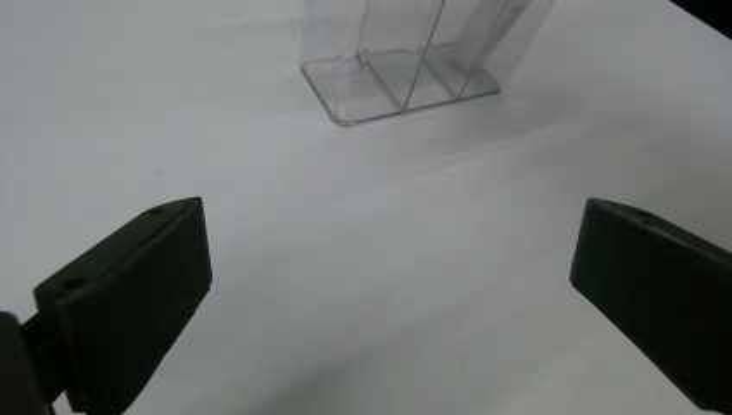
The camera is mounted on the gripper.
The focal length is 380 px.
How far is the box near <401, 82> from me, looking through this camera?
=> around 20.0 centimeters
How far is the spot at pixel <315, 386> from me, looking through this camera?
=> around 13.0 centimeters
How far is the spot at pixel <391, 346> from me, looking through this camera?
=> around 14.3 centimeters
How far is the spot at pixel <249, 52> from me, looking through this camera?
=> around 22.8 centimeters
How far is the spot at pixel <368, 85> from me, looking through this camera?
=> around 19.0 centimeters
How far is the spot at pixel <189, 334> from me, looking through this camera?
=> around 13.1 centimeters
